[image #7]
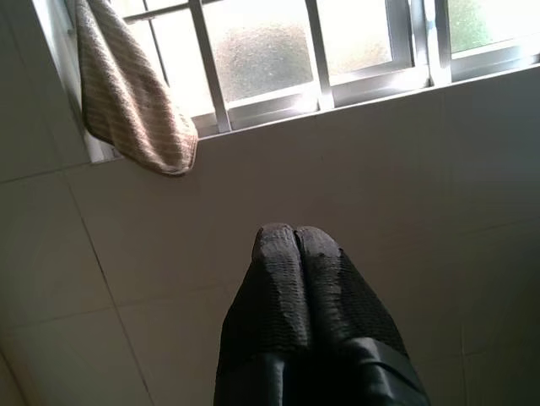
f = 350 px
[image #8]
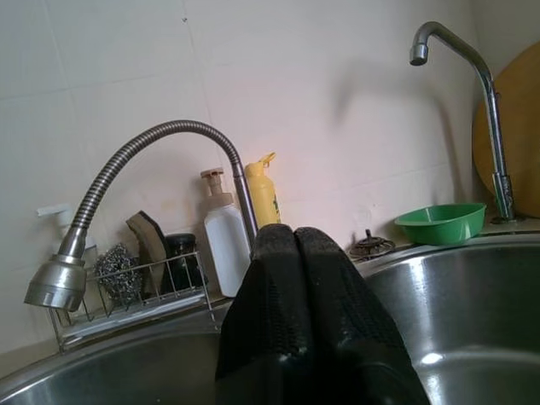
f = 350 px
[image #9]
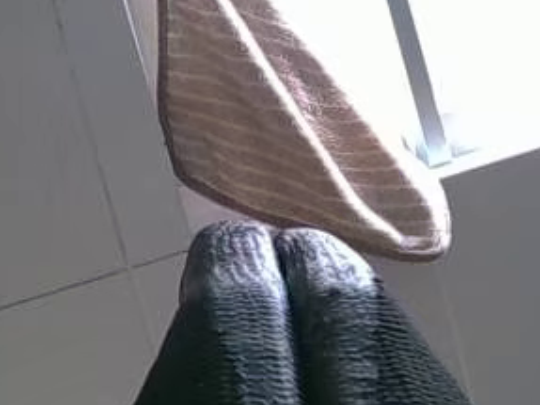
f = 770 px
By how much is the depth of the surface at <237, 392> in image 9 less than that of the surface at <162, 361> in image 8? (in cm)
36.4 centimeters
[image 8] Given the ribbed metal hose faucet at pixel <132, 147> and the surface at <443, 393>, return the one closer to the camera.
The ribbed metal hose faucet at pixel <132, 147>
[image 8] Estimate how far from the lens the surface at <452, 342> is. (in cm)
48.6 centimeters
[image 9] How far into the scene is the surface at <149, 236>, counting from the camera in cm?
46.2 centimeters
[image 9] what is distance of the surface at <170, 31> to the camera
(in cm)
48.1 centimeters
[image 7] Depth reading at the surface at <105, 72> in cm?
45.7 centimeters
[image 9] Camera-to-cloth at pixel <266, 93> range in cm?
47.4 centimeters
